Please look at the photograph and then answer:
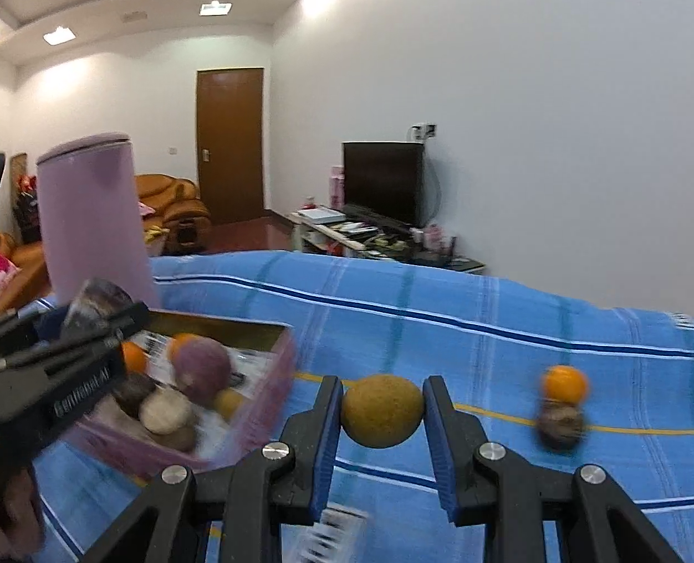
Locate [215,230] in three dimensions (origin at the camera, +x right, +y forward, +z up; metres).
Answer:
(-1.652, 4.019, 0.651)

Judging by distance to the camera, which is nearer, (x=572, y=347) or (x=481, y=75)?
(x=572, y=347)

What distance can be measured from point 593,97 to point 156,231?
258.2 centimetres

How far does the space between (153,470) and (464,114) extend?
5.636ft

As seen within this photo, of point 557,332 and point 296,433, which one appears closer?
point 296,433

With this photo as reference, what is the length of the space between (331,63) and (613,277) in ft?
8.489

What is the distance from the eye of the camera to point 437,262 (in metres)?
1.431

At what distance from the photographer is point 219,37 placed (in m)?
3.327

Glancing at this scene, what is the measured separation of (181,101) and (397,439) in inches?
178.84

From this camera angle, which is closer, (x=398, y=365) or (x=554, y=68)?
(x=398, y=365)

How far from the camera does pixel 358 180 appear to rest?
211.1 cm

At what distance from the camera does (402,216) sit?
1.803m

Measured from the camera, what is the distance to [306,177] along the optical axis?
3189 millimetres

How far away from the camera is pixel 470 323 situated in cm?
29.0

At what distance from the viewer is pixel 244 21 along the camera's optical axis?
333.6 centimetres

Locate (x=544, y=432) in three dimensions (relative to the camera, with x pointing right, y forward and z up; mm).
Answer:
(135, 190, -104)

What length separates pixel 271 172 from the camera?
4117mm

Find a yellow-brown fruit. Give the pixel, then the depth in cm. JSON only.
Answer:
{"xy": [383, 410], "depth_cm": 10.4}

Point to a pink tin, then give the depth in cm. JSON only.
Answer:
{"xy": [260, 404], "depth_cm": 20.8}
